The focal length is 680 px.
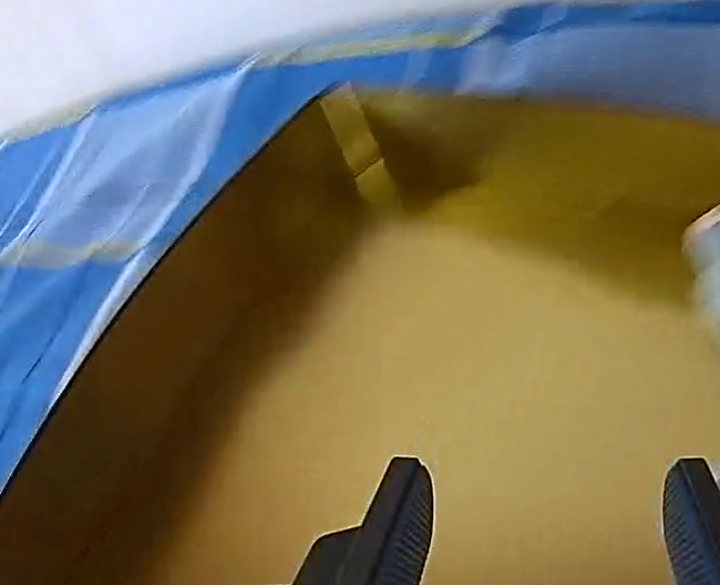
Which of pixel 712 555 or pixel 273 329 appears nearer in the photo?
pixel 712 555

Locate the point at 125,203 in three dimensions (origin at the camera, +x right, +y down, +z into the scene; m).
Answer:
(-0.159, -0.057, 0.437)

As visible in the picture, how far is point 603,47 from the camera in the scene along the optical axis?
1.122 ft

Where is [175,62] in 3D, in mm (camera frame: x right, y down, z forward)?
(-167, -191, 553)

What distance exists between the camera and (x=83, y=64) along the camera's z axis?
586mm

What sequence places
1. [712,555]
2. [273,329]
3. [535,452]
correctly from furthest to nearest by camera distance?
[273,329] → [535,452] → [712,555]

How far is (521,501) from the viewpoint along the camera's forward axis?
0.213m

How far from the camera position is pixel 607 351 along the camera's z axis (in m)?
0.236

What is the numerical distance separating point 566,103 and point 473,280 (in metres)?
0.082

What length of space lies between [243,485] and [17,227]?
352 mm

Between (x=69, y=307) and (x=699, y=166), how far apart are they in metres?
0.347

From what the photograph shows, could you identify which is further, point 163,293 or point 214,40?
point 214,40

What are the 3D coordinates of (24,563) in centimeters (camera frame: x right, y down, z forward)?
(-14.4, 10.5, 24.0)

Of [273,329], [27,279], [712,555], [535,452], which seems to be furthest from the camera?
[27,279]

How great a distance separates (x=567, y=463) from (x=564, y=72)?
21.9 centimetres

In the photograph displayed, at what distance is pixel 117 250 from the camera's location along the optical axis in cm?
40.3

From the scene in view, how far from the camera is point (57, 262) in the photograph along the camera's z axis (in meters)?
0.431

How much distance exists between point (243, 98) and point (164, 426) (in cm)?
24.4

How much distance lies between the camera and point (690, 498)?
9.3 cm

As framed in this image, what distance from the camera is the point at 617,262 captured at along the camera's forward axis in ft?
0.842

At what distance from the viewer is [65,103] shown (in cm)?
63.4

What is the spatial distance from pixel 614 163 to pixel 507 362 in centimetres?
8.9

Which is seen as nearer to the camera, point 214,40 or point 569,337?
point 569,337
